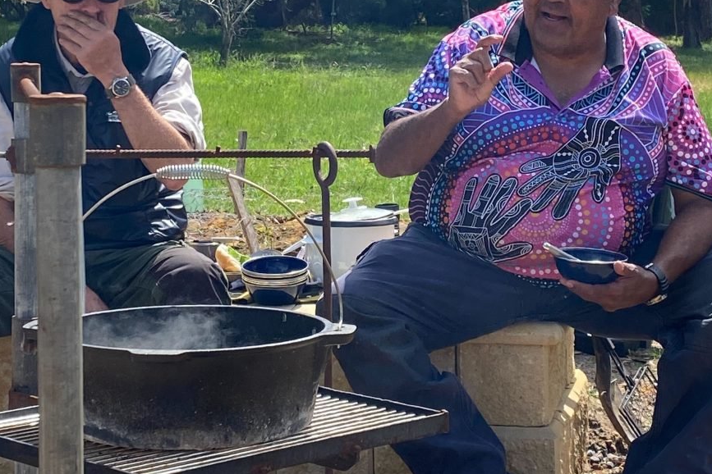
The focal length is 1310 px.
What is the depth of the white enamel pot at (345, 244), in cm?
416.4
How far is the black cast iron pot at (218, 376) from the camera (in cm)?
176.2
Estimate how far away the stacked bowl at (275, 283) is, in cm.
379.9
